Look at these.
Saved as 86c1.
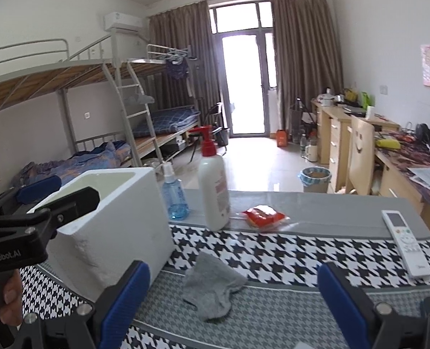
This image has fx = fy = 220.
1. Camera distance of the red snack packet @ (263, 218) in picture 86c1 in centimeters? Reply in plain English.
From where the picture was taken, the red snack packet @ (263, 218) in picture 86c1 is about 40.1 centimeters away.
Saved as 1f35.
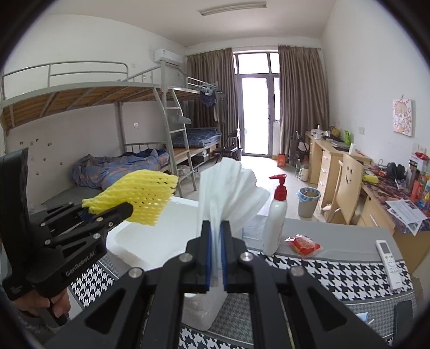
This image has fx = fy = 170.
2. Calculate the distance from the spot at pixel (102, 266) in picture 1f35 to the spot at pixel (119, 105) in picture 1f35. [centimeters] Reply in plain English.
A string stretched from the spot at pixel (102, 266) in picture 1f35 to the spot at pixel (119, 105) in picture 1f35 would measure 265.1 centimeters.
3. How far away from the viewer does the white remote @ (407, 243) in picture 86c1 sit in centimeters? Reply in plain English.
Looking through the camera, the white remote @ (407, 243) in picture 86c1 is about 26.2 centimeters away.
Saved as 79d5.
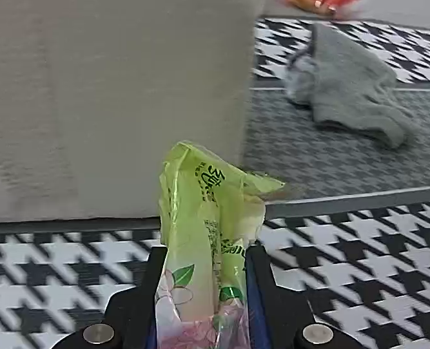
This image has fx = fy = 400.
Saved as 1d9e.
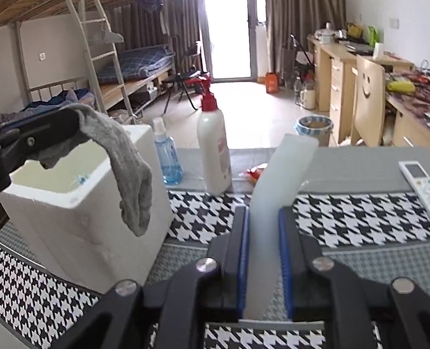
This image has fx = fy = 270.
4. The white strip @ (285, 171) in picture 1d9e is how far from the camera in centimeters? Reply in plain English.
The estimated depth of the white strip @ (285, 171) in picture 1d9e from the camera is 14.1 centimeters.
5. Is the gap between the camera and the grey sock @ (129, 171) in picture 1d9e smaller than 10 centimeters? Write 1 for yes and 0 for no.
0
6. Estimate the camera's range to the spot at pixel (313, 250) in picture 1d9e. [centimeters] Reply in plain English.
Measured from the camera, the spot at pixel (313, 250) in picture 1d9e is 9.1 centimeters away.
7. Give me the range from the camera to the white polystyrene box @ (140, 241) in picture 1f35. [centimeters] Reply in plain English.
The image puts the white polystyrene box @ (140, 241) in picture 1f35 at a depth of 26.4 centimeters.
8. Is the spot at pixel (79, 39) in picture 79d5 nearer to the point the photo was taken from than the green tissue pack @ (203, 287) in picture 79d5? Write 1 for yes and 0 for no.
0
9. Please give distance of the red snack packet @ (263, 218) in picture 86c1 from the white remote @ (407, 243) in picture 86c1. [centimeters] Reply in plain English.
The 3D distance between the red snack packet @ (263, 218) in picture 86c1 and the white remote @ (407, 243) in picture 86c1 comes to 28.4 centimeters.
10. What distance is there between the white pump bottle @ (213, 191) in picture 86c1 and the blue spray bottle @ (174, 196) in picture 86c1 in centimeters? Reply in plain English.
The 3D distance between the white pump bottle @ (213, 191) in picture 86c1 and the blue spray bottle @ (174, 196) in picture 86c1 comes to 11.9 centimeters.
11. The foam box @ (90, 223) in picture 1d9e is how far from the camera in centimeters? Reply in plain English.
The estimated depth of the foam box @ (90, 223) in picture 1d9e from the camera is 23.0 centimeters.
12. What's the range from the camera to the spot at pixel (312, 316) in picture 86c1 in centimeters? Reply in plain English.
The image puts the spot at pixel (312, 316) in picture 86c1 at a depth of 21.9 centimeters.
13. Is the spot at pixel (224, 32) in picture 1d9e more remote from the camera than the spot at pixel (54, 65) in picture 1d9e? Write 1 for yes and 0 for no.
1
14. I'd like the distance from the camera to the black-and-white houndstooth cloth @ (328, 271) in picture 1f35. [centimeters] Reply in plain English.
In camera coordinates, the black-and-white houndstooth cloth @ (328, 271) in picture 1f35 has a depth of 27.9 centimeters.
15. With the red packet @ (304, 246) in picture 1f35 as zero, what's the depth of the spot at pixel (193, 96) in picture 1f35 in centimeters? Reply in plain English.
The extra depth of the spot at pixel (193, 96) in picture 1f35 over the red packet @ (304, 246) in picture 1f35 is 255.3 centimeters.
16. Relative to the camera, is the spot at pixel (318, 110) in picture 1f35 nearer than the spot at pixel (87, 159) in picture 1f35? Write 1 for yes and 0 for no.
0
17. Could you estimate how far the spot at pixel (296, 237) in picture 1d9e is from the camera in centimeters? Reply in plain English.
Relative to the camera, the spot at pixel (296, 237) in picture 1d9e sits at a depth of 9.7 centimeters.
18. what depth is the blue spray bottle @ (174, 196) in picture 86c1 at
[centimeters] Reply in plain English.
The camera sees the blue spray bottle @ (174, 196) in picture 86c1 at a depth of 47.2 centimeters.
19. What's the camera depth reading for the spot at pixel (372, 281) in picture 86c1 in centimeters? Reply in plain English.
From the look of it, the spot at pixel (372, 281) in picture 86c1 is 24.1 centimeters from the camera.
